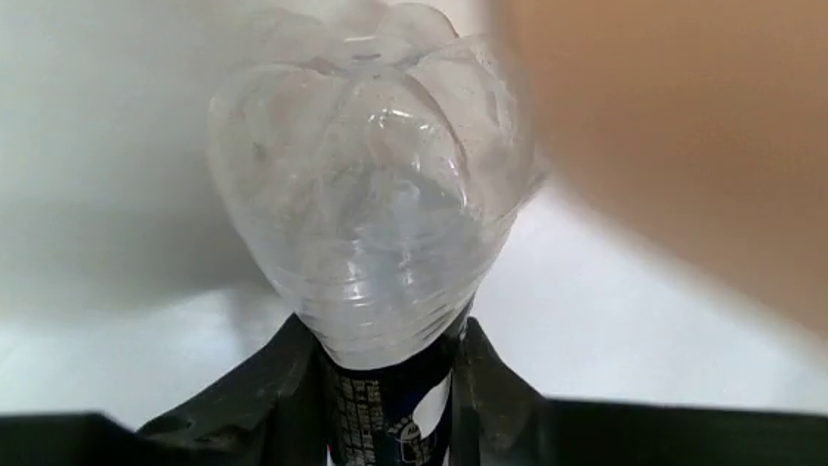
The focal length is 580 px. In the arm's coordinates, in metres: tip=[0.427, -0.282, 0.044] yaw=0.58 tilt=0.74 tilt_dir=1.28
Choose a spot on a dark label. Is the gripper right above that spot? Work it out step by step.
Dark label: pixel (389, 413)
Going straight down, the gripper lands at: (346, 283)
Error right in the image ≈ -0.021 m, after correcting for the viewing angle (in raw pixels, the point is right of the landing spot)
Error up in the image ≈ 0.003 m
Image right, in the arm's axes = (cos(yaw), sin(yaw)) = (cos(0.58), sin(0.58)) = (0.836, 0.548)
Image up, in the arm's axes = (-sin(yaw), cos(yaw)) = (-0.548, 0.836)
Move = error right · image right + error up · image up = -0.021 · (0.836, 0.548) + 0.003 · (-0.548, 0.836) = (-0.019, -0.009) m
Goal = tip + move = (0.427, -0.282) + (-0.019, -0.009) = (0.408, -0.291) m
Length of the move = √((-0.019)² + (-0.009)²) = 0.021 m
Lined up (within 0.02 m)? 0.021 ≥ 0.02, so no
